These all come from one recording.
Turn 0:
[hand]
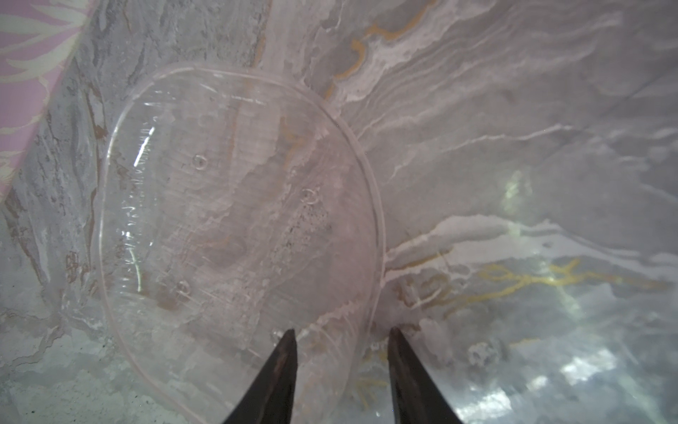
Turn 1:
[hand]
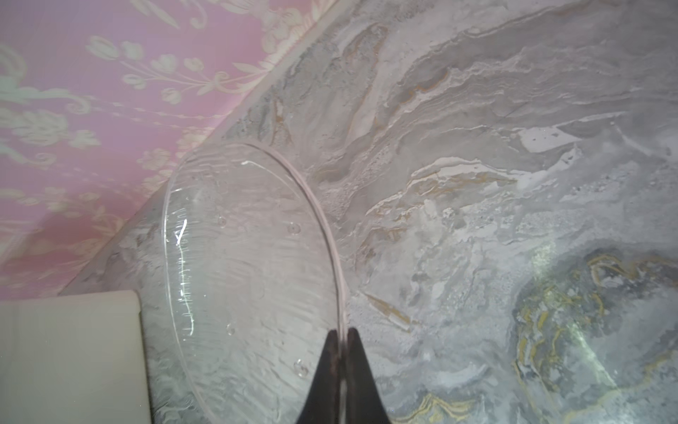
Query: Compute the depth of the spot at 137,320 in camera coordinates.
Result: Around 38.6 centimeters
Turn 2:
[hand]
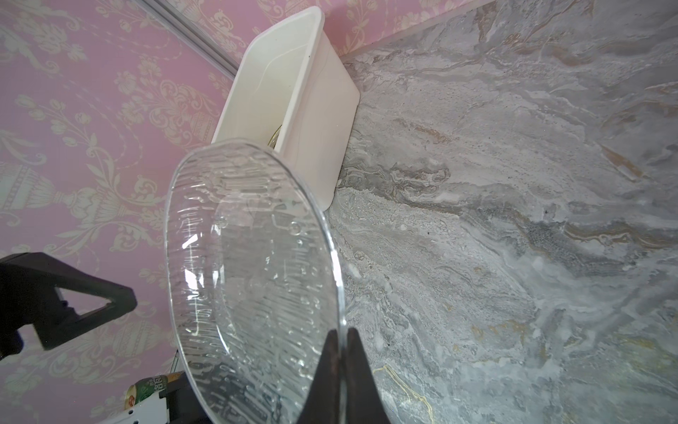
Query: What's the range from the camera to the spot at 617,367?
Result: Around 23.6 centimeters
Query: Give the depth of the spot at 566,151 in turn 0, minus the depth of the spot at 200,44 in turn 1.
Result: -20.9 centimeters
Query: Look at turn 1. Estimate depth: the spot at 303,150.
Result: Around 29.2 centimeters
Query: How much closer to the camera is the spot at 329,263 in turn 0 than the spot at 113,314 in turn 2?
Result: 7.0 centimeters
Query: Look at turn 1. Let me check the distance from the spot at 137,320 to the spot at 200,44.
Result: Around 40.2 centimeters
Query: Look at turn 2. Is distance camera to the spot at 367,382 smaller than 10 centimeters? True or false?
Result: True
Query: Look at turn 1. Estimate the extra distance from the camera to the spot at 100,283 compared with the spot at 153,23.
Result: Around 21.9 centimeters
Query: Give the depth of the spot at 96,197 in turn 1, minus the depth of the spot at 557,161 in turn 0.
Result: 32.1 centimeters
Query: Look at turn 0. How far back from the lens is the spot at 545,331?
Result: Around 8.0 centimeters
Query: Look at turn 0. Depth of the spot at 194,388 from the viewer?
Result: Around 13.8 centimeters
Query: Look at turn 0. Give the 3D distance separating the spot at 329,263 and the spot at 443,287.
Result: Around 4.6 centimeters
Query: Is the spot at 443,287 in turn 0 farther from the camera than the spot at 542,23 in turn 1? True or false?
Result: False
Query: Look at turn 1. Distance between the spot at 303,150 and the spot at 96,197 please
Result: Around 38.1 centimeters
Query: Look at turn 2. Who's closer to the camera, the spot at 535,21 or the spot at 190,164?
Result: The spot at 190,164
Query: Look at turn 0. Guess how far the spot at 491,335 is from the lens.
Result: Around 8.6 centimeters
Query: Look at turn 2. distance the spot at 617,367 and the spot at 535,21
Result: Around 44.3 centimeters
